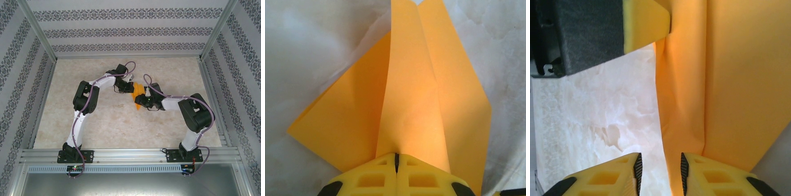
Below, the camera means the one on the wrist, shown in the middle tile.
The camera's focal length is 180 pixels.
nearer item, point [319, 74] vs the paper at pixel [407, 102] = point [319, 74]
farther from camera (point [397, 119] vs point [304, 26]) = point [397, 119]
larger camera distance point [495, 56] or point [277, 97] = point [495, 56]
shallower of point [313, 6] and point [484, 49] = point [313, 6]
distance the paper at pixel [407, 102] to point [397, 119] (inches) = 0.4
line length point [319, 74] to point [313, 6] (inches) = 0.9
